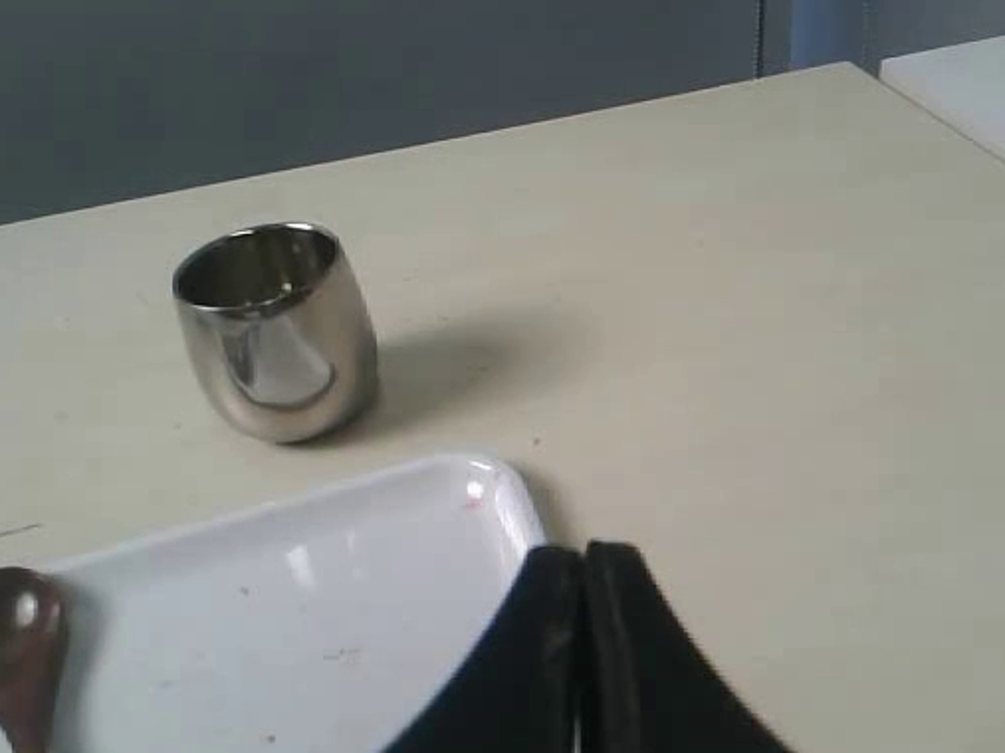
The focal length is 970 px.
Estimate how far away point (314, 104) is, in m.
0.763
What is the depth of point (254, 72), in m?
0.736
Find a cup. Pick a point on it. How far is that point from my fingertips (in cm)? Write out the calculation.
Where the fingertips would meet: at (586, 612), depth ~ 12.0 cm
Cup: at (278, 333), depth ~ 37.2 cm
Ahead = object depth - fingertip depth = 37.2 - 12.0 = 25.2 cm
Right of the fingertips ~ -11.8 cm
Down from the fingertips ~ -3.9 cm
Total distance = sqrt(ahead**2 + right**2 + down**2) = sqrt(25.2**2 + (-11.8)**2 + (-3.9)**2) = 28.1 cm
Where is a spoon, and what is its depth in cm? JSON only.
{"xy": [16, 680], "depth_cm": 31.8}
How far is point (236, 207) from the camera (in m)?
0.600
